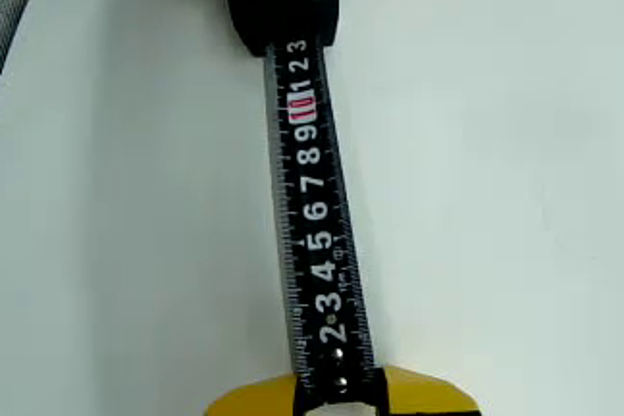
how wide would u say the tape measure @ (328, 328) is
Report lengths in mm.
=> Maybe 23 mm.
